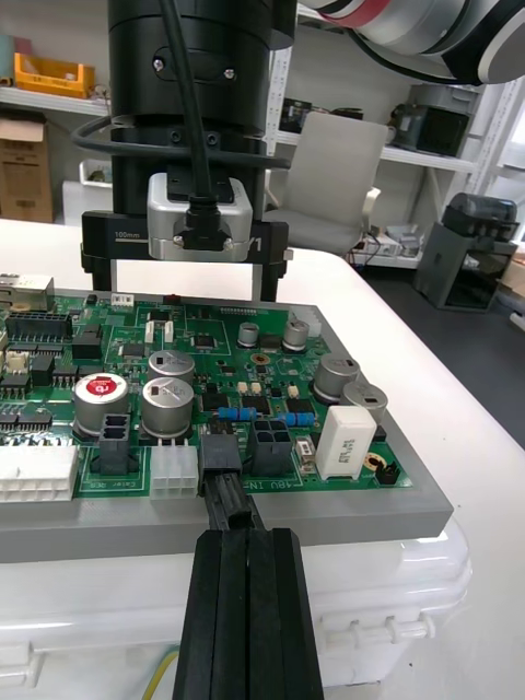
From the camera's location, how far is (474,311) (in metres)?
2.990

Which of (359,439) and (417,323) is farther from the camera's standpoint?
(417,323)

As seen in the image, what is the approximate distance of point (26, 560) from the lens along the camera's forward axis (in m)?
0.117

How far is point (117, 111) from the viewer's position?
0.227 m

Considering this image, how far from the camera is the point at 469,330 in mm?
2650

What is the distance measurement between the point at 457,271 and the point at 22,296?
3.047m

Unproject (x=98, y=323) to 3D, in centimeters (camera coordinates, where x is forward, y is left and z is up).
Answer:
(21.3, 7.9, 1.3)

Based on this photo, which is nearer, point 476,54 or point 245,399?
point 245,399

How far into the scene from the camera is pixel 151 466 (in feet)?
0.417

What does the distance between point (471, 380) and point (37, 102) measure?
2664 millimetres

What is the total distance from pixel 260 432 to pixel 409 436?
0.317 m

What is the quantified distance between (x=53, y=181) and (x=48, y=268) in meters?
2.425

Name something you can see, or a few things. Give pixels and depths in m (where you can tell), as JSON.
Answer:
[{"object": "black socket", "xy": [217, 447], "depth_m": 0.132}, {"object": "thin wire", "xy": [164, 667]}, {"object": "white connector", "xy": [174, 473], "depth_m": 0.125}]

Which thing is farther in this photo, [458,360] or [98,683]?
[458,360]

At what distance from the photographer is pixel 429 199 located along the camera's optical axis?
3253mm

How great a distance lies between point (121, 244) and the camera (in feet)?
0.800

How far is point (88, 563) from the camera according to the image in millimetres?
131

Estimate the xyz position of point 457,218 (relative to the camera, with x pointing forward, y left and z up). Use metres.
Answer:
(2.834, -1.321, 0.867)
